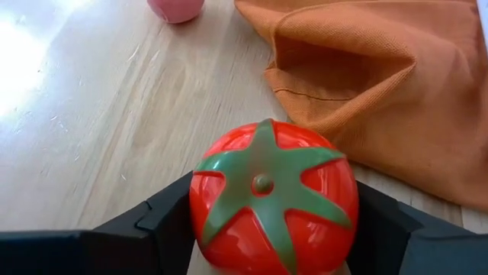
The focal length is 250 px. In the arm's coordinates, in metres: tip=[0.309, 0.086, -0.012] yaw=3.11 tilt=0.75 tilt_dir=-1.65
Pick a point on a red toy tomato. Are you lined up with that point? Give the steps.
Red toy tomato: pixel (273, 191)
Spot straight below the gripper: (268, 182)
Gap right in the picture ≈ -0.004 m
Gap up in the picture ≈ -0.011 m
Picture right, in the arm's axes = (cos(yaw), sin(yaw)) = (cos(3.11), sin(3.11)) = (-1.000, 0.032)
Picture up, in the arm's axes = (-sin(yaw), cos(yaw)) = (-0.032, -1.000)
Move = gap right × picture right + gap up × picture up = -0.004 × (-1.000, 0.032) + (-0.011) × (-0.032, -1.000) = (0.004, 0.011) m
Goal = tip + move = (0.309, 0.086) + (0.004, 0.011) = (0.313, 0.097) m
Length of the move = √(0.004² + 0.011²) = 0.012 m
Lined up (within 0.02 m)? 0.012 < 0.02, so yes
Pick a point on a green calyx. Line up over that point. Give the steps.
Green calyx: pixel (267, 166)
Spot straight below the gripper: (268, 182)
Gap right in the picture ≈ -0.005 m
Gap up in the picture ≈ -0.003 m
Picture right, in the arm's axes = (cos(yaw), sin(yaw)) = (cos(3.11), sin(3.11)) = (-1.000, 0.032)
Picture up, in the arm's axes = (-sin(yaw), cos(yaw)) = (-0.032, -1.000)
Move = gap right × picture right + gap up × picture up = -0.005 × (-1.000, 0.032) + (-0.003) × (-0.032, -1.000) = (0.005, 0.003) m
Goal = tip + move = (0.309, 0.086) + (0.005, 0.003) = (0.314, 0.089) m
Length of the move = √(0.005² + 0.003²) = 0.006 m
Lined up already (within 0.02 m)? 0.006 < 0.02, so yes
